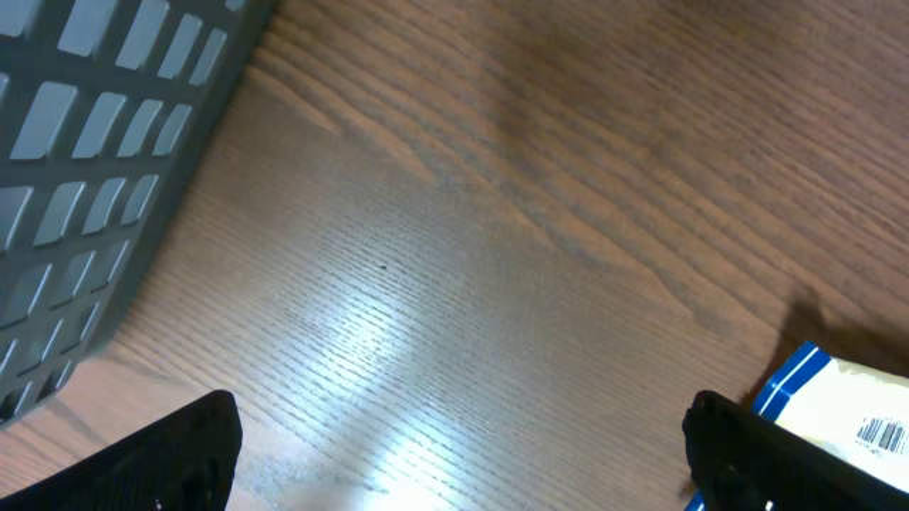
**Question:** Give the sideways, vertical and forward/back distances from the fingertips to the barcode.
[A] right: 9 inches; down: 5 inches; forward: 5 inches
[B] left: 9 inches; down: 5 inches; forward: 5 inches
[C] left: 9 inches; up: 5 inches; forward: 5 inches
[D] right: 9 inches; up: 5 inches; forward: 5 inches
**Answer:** A

